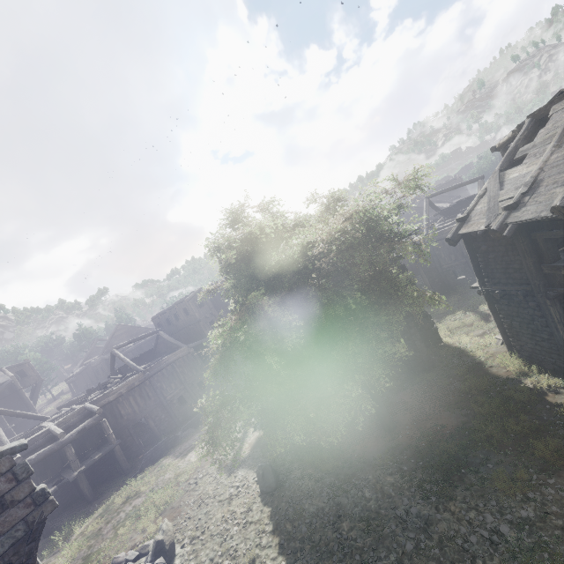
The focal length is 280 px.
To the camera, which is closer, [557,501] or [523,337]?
[557,501]

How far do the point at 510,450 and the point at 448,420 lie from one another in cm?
243

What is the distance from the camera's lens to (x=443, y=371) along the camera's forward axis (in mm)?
14930

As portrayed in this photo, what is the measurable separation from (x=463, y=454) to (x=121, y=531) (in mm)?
15576

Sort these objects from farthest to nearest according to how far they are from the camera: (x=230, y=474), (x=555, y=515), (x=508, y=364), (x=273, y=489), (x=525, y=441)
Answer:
(x=230, y=474) → (x=508, y=364) → (x=273, y=489) → (x=525, y=441) → (x=555, y=515)

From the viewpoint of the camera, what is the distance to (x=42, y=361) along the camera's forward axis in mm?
47938

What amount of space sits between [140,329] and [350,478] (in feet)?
136

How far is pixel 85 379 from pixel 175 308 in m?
24.6

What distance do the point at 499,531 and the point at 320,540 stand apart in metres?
5.01

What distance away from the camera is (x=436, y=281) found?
2692 cm

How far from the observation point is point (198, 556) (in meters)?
10.2

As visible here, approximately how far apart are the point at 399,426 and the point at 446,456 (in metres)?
2.68

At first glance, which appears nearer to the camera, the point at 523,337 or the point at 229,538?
the point at 229,538

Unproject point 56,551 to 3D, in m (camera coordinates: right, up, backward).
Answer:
(-11.31, -13.52, -14.16)

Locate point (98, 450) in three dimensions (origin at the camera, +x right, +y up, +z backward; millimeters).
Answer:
(-13041, -11978, -20016)

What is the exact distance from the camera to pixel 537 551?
6.52 metres

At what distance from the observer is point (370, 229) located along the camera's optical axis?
855cm

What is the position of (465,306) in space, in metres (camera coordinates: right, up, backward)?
(14.07, -1.86, -21.59)

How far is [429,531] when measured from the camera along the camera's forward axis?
789 centimetres

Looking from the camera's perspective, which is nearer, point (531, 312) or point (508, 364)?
point (531, 312)

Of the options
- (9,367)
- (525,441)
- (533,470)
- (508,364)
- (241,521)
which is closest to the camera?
(533,470)

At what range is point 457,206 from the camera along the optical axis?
101ft

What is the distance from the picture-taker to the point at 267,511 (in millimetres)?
10922
